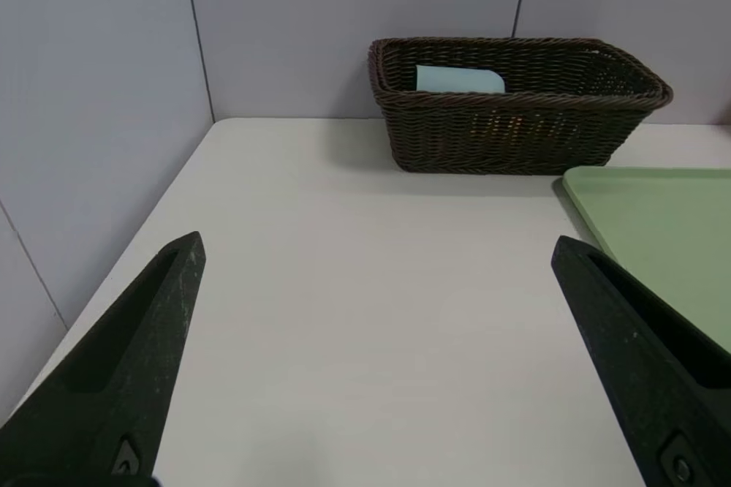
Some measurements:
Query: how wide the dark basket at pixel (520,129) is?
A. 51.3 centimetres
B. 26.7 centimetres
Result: B
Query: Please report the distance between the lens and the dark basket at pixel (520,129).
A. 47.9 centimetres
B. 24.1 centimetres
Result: A
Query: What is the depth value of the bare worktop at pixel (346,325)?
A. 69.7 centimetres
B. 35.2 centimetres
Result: B
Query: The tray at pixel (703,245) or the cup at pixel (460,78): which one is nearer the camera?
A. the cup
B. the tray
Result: B
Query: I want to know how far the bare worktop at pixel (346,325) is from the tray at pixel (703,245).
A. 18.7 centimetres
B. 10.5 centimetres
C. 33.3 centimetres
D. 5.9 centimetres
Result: C
